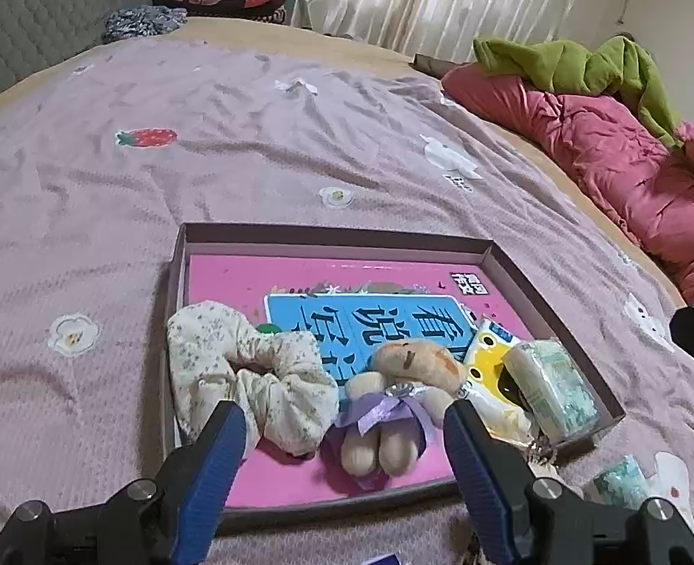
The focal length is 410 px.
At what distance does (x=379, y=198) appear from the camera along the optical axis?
1.457 ft

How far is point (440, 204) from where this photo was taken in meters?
0.467

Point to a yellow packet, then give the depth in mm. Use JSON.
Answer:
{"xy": [492, 356], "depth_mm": 285}

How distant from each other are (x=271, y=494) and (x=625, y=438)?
289 millimetres

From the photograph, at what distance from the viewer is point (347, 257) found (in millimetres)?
366

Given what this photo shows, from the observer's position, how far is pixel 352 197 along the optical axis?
1.426 feet

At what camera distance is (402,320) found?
0.316m

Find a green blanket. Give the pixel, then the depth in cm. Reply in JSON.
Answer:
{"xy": [585, 70], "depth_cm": 87.8}

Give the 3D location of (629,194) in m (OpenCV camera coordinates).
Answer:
(0.616, -0.200, 0.728)

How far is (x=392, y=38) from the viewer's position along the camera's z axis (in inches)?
95.78

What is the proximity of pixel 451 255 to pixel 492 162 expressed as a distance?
344 millimetres

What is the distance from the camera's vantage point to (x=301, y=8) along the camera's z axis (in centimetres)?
220.5

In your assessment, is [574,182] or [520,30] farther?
[520,30]

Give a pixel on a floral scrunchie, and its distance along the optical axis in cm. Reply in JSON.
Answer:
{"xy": [246, 376], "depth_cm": 20.1}

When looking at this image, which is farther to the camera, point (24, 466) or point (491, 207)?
point (491, 207)

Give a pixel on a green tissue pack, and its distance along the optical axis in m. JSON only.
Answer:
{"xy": [552, 386], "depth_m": 0.242}

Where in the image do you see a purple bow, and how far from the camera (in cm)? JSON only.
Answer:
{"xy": [396, 403], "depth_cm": 20.4}

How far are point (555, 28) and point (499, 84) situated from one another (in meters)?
2.442

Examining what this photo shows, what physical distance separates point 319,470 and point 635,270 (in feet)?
1.987

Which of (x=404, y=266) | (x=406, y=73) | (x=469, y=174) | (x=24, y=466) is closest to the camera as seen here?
(x=24, y=466)

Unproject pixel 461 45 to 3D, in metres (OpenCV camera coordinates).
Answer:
(0.818, -1.716, 2.517)

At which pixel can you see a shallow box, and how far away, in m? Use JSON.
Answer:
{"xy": [333, 234], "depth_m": 0.350}

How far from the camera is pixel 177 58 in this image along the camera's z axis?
676mm
